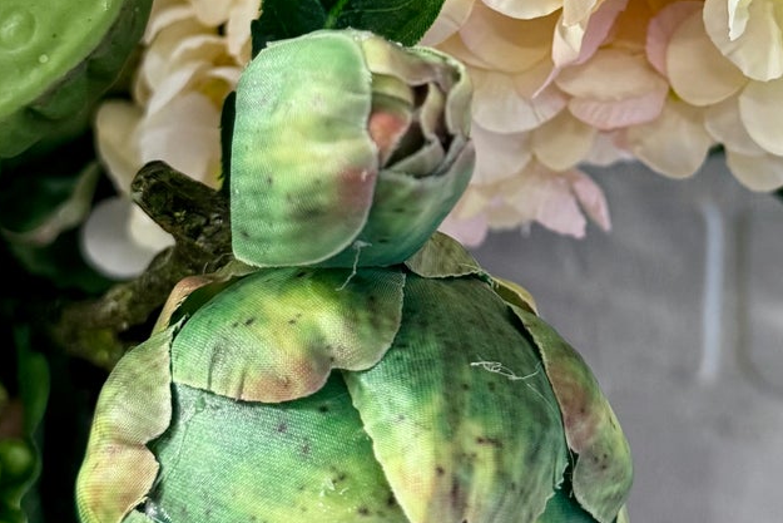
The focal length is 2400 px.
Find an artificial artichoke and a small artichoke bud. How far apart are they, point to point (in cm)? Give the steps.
Artificial artichoke: pixel (357, 516), depth ≈ 31.4 cm
Small artichoke bud: pixel (347, 151), depth ≈ 30.7 cm
Offset across the image ≈ 4.8 cm
Depth offset = 31.4 − 30.7 = 0.7 cm
Distance = √(offset across the image² + depth offset²) = √(4.8² + 0.7²) = 4.9 cm
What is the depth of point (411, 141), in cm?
31.0
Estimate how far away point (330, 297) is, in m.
0.320
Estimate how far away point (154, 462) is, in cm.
33.2
